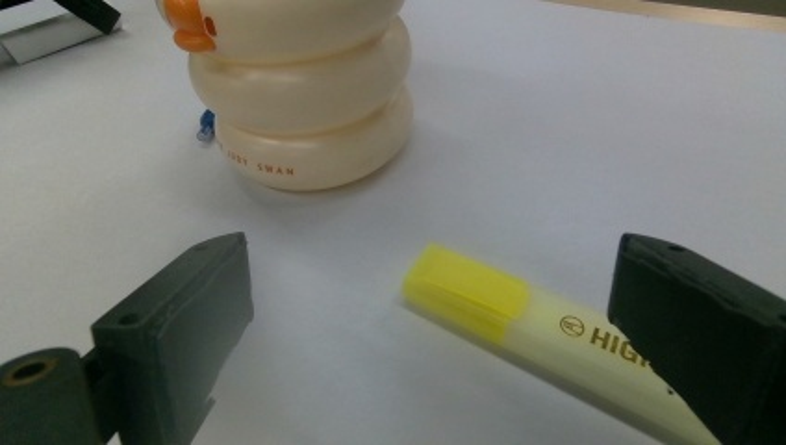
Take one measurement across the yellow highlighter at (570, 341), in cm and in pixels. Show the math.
Real size ≈ 2.6 cm
Endpoints: (549, 383), (587, 311)
Size in the image = √((587 − 549)² + (383 − 311)²) = 81 px
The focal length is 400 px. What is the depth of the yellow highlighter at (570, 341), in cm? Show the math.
Distance = focal length × real size ÷ size in the image = 400 × 2.6 ÷ 81 = 12.8 cm
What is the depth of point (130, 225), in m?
0.191
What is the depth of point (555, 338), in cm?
12.5
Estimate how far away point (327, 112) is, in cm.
16.5
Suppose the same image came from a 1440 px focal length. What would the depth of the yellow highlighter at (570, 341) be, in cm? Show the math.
Distance = focal length × real size ÷ size in the image = 1440 × 2.6 ÷ 81 = 46.2 cm
